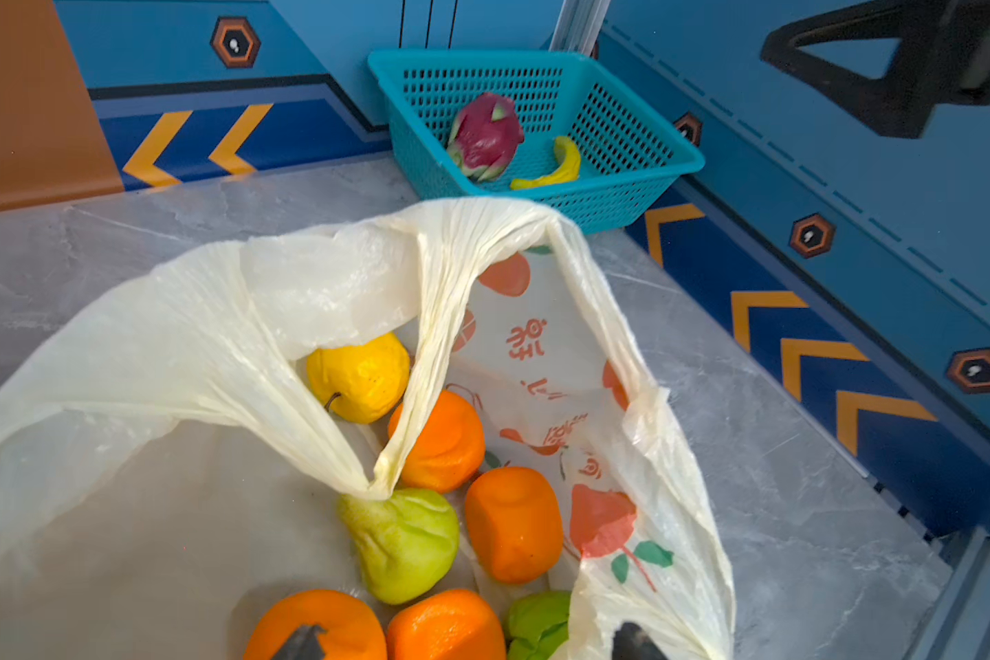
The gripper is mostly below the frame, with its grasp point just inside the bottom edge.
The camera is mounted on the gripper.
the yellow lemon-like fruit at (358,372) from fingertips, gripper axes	Left: 77 mm, then down: 56 mm, then forward: 246 mm.
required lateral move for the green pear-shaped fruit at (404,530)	Left.
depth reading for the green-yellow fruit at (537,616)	278 mm.
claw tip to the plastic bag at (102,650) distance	293 mm.
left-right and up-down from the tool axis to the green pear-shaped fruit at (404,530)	Left: 37 mm, then down: 115 mm.
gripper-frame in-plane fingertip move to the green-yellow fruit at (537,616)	Right: 44 mm, then down: 153 mm.
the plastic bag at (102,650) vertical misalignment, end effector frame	Down: 163 mm.
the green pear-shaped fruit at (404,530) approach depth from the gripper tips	157 mm.
